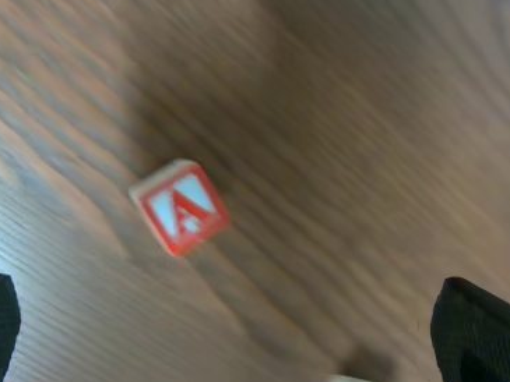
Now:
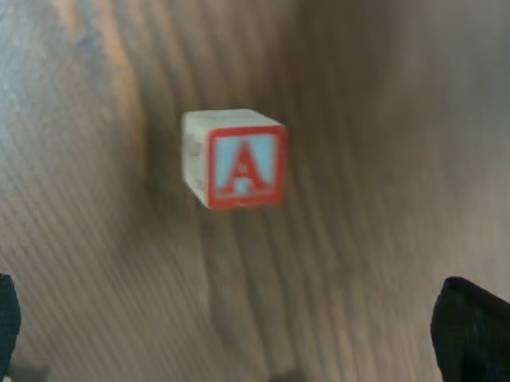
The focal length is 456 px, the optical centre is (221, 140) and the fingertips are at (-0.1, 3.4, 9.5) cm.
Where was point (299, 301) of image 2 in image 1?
[323, 287]
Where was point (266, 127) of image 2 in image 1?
[184, 171]
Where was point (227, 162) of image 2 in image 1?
[168, 213]
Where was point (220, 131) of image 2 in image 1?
[148, 193]
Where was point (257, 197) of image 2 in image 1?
[210, 227]
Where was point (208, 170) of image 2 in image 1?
[156, 226]
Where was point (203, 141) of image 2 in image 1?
[140, 206]
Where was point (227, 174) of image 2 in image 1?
[173, 222]
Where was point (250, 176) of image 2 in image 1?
[193, 213]
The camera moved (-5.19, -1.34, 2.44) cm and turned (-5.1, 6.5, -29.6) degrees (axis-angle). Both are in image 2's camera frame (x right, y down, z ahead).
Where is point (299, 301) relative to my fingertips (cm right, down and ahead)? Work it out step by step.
In image 1: (323, 287)
Lens distortion: small
Without the rotation = (323, 287) rotated by (5.1, -6.5, 29.6) degrees = (198, 261)
Disparity in x = 198 − 299 = -101 px
Pixels from centre = 198 − 221 = -23 px
Depth = (focal length × move right − pixels from centre × move ahead) ÷ disparity = (456 × (-5.19) − (-23) × 2.44) ÷ (-101) = (-2366.64 − (-56.12)) ÷ (-101) = -2310.52 ÷ (-101) = 22.9 cm
Right of the camera = (x − centre x) × depth ÷ focal length = (299 − 221) × 22.9 ÷ 456 = 3.9 cm
Down from the camera = (y − centre y) × depth ÷ focal length = (301 − 140) × 22.9 ÷ 456 = 8.1 cm
Offset = (right, down, depth) − fingertips = (3.9, 8.1, 22.9) − (-0.1, 3.4, 9.5) = (4.0, 4.7, 13.4) cm
Would the fingertips close on that exact spot? no
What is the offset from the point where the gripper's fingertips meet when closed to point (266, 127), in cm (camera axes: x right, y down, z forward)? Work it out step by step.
In image 1: (184, 171)
Lens distortion: small
Without the rotation = (184, 171) rotated by (5.1, -6.5, 29.6) degrees = (133, 96)
Disparity in x = 133 − 266 = -133 px
Pixels from centre = 133 − 221 = -88 px
Depth = (focal length × move right − pixels from centre × move ahead) ÷ disparity = (456 × (-5.19) − (-88) × 2.44) ÷ (-133) = (-2366.64 − (-214.72)) ÷ (-133) = -2151.92 ÷ (-133) = 16.2 cm
Right of the camera = (x − centre x) × depth ÷ focal length = (266 − 221) × 16.2 ÷ 456 = 1.6 cm
Down from the camera = (y − centre y) × depth ÷ focal length = (127 − 140) × 16.2 ÷ 456 = -0.5 cm
Offset = (right, down, depth) − fingertips = (1.6, -0.5, 16.2) − (-0.1, 3.4, 9.5) = (1.7, -3.9, 6.7) cm
Would the fingertips close on that exact spot? no
